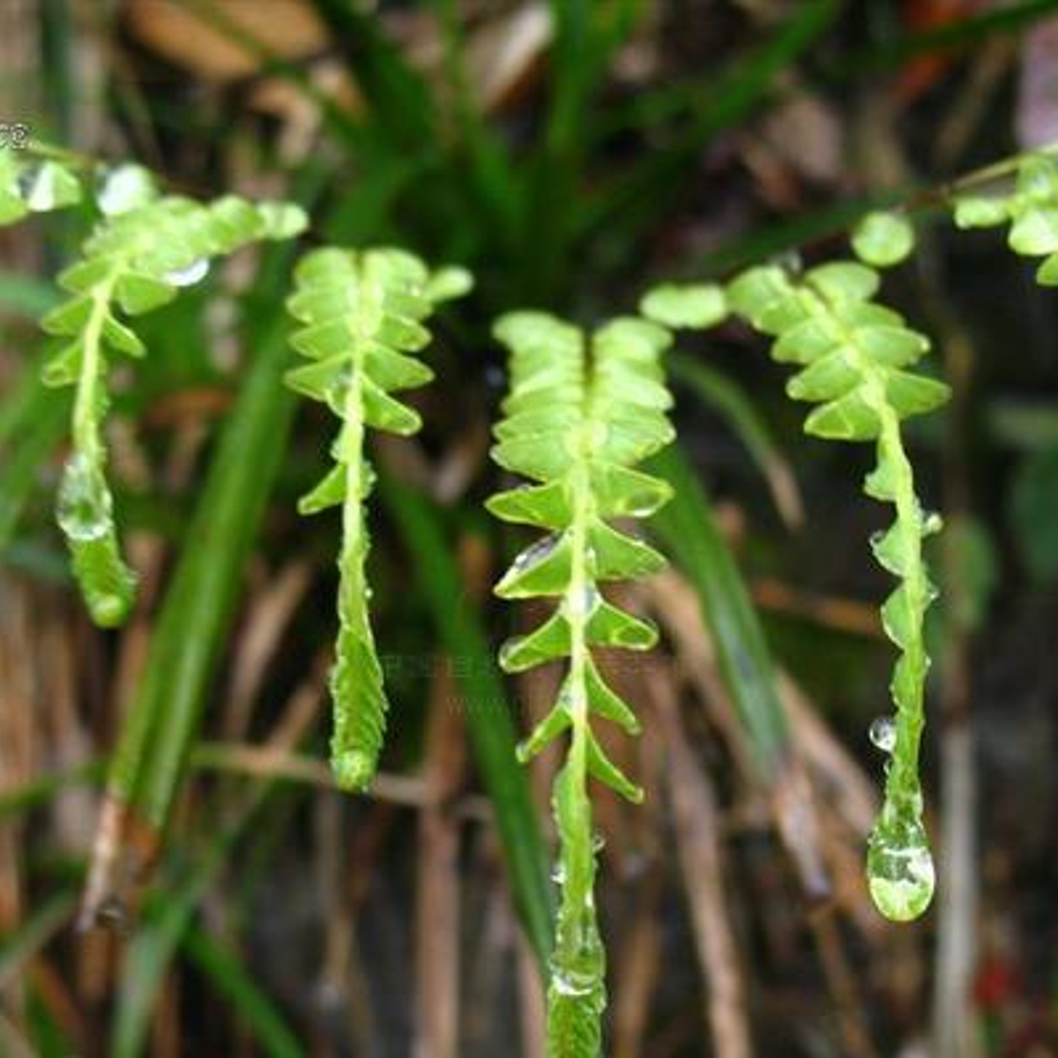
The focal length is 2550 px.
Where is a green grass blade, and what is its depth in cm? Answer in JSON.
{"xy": [212, 562], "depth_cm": 20.4}
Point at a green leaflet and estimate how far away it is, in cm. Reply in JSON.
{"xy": [866, 411], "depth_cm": 17.6}
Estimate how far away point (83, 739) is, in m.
0.260
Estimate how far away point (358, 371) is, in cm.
17.5
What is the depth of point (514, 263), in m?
0.244
